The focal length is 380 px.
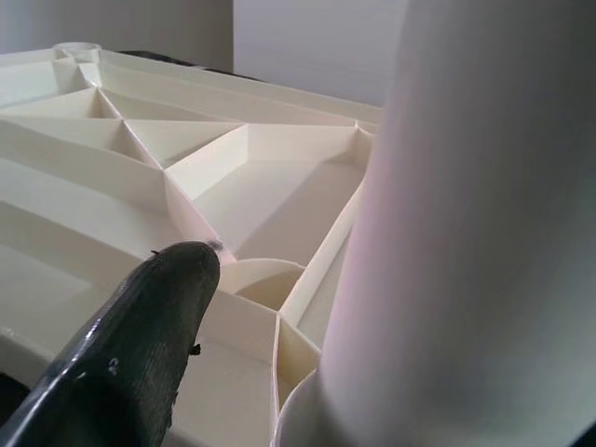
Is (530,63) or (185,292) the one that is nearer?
(530,63)

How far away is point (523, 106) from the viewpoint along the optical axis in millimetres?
35

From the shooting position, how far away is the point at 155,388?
6.6 centimetres

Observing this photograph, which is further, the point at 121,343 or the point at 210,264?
the point at 210,264

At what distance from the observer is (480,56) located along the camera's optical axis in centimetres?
3.5

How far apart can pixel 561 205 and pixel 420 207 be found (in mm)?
14

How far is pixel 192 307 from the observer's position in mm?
80

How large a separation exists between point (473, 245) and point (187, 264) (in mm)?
61

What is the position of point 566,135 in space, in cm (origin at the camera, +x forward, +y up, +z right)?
(3.4, 0.7, 2.5)

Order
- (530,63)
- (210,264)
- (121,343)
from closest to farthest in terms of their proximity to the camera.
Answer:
1. (530,63)
2. (121,343)
3. (210,264)

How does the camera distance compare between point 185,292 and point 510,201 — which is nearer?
point 510,201

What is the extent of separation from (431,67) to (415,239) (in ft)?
0.063

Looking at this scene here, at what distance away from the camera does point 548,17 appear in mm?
30

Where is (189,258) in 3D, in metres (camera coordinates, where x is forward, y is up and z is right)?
(0.088, -0.010, -0.025)

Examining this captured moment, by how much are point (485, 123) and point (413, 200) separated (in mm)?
11

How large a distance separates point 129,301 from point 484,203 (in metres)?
0.059

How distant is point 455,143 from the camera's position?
0.040 meters

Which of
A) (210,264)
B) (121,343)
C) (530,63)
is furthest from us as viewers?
(210,264)

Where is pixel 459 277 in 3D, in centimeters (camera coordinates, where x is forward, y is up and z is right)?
(4.6, -0.8, 2.0)

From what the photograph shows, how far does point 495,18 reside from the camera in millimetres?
32

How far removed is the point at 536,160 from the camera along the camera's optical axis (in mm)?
38

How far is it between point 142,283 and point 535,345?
2.59 inches

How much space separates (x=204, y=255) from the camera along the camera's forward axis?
0.309ft
